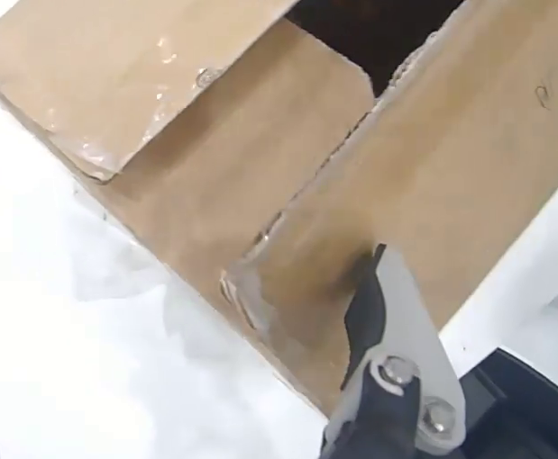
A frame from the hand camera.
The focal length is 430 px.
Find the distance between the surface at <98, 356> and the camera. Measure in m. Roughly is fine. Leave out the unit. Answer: 0.31
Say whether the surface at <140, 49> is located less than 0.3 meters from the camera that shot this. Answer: Yes.
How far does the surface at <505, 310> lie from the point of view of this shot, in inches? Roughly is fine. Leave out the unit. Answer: 15
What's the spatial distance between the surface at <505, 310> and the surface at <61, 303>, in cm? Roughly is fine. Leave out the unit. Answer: 35
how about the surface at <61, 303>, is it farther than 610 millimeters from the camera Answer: No.
